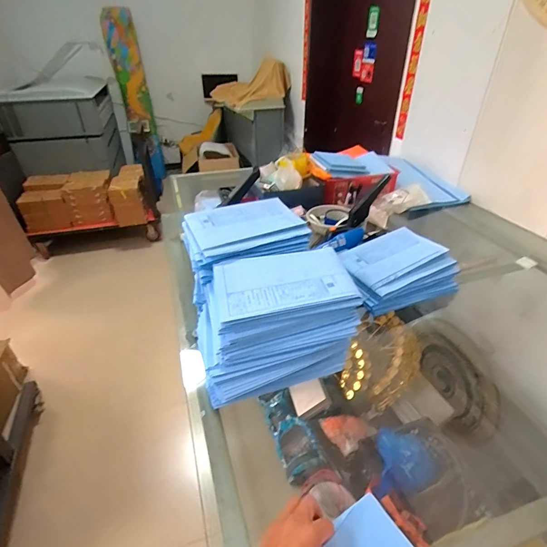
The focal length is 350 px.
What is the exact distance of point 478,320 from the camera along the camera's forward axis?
76.41 inches

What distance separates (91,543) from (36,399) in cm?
73.5

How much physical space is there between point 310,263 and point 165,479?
5.426ft

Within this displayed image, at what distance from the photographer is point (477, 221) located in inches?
64.30

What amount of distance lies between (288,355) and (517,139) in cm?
142.2

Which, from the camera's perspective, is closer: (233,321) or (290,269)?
(233,321)

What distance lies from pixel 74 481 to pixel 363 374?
5.210 feet

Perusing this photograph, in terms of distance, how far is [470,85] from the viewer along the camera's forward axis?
5.145ft

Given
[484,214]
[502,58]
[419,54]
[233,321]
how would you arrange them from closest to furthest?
1. [233,321]
2. [502,58]
3. [484,214]
4. [419,54]

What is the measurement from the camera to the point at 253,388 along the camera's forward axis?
739mm

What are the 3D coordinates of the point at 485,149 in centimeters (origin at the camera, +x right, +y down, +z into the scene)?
(96.0, -56.0, 157.5)

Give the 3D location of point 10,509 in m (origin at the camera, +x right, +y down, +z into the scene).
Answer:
(-1.020, 0.913, 1.351)

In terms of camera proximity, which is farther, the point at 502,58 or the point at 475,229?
the point at 475,229

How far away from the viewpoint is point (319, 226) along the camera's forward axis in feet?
4.46

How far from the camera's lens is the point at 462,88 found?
63.11 inches

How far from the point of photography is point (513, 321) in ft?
5.65

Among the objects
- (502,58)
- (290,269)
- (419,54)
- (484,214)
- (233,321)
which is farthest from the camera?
(419,54)

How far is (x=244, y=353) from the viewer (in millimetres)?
724

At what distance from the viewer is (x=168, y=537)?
1.69m

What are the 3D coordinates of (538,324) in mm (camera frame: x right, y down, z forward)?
(1242, 241, 1633)

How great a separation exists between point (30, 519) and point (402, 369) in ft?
6.35

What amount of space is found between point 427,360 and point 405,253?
144.1 centimetres

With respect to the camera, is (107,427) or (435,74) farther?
(107,427)
